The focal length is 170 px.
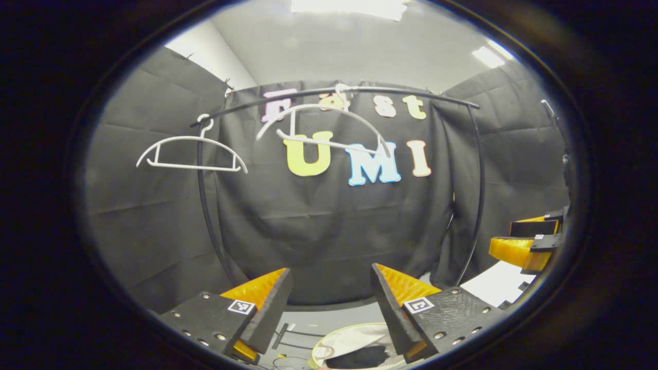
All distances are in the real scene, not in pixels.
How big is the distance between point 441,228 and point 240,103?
77.34 inches

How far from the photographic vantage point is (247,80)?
199.1cm

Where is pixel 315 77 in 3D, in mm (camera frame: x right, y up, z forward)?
(-226, 2292, 2392)

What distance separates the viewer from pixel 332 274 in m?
0.916

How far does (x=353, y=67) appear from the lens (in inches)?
80.57

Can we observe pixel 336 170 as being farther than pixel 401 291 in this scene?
Yes

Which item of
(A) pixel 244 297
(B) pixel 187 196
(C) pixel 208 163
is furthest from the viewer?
(C) pixel 208 163

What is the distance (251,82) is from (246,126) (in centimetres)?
215.4

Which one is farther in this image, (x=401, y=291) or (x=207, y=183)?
(x=207, y=183)

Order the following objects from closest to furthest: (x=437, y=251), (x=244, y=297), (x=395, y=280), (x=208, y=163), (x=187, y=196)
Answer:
(x=244, y=297)
(x=395, y=280)
(x=187, y=196)
(x=208, y=163)
(x=437, y=251)

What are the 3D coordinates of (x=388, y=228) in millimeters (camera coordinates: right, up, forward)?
(380, -298, 960)

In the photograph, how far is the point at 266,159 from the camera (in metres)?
0.981

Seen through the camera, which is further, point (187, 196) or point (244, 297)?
point (187, 196)

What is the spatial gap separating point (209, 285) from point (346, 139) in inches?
53.47

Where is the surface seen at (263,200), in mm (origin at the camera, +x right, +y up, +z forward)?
(-388, -94, 928)

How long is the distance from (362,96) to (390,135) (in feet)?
1.423

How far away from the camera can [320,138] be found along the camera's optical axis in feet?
3.377

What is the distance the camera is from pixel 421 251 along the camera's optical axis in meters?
1.017

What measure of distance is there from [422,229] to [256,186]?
45.79 inches

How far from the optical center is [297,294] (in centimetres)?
92.1

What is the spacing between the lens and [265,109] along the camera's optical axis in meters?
1.060

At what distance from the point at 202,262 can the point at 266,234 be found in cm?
46.6

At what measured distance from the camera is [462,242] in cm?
80.3
